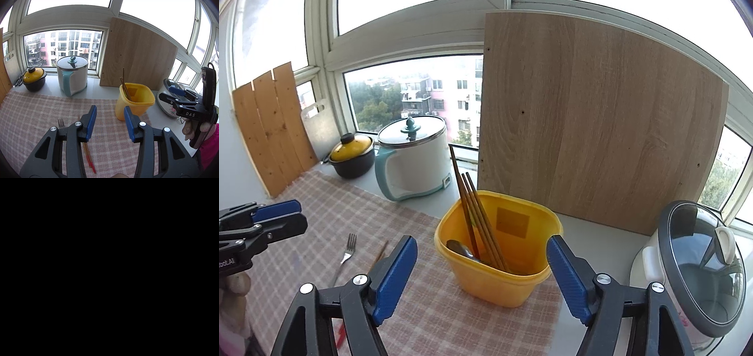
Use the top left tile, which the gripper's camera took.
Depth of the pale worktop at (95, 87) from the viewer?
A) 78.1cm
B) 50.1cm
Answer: B
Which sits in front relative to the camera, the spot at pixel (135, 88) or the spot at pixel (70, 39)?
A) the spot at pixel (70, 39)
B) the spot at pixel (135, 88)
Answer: B
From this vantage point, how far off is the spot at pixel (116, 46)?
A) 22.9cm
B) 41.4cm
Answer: B
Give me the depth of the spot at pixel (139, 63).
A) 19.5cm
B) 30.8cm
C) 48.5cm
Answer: C
